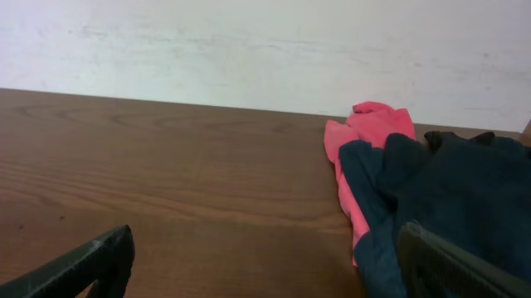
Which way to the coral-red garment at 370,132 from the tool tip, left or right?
right

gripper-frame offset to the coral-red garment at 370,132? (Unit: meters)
right: 0.187, down: 0.100, forward: 0.372

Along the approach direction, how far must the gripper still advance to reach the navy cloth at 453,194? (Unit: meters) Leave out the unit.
0.194

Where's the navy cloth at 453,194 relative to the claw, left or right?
right

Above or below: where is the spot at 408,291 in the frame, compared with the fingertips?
below

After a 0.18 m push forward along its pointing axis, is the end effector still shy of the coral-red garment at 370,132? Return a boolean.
true

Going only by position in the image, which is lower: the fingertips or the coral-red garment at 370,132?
the fingertips

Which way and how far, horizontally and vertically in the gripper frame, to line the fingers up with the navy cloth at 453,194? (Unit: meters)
right: 0.224, down: 0.111

